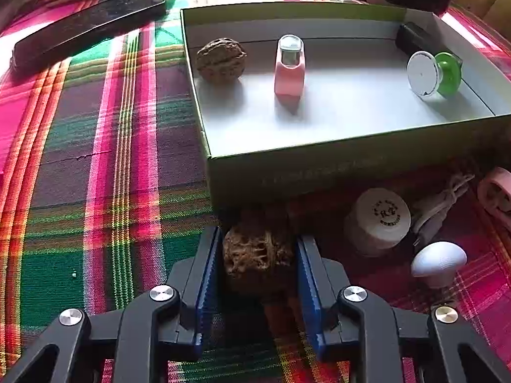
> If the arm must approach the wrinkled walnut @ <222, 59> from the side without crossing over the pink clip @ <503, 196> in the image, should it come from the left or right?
left
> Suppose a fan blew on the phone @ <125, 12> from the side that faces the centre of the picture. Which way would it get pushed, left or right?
left
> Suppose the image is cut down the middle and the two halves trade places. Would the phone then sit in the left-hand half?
no
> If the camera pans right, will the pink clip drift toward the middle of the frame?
yes
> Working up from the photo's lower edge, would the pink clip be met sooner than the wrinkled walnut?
yes
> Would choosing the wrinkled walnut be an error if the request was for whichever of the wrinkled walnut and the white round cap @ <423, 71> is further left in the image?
no
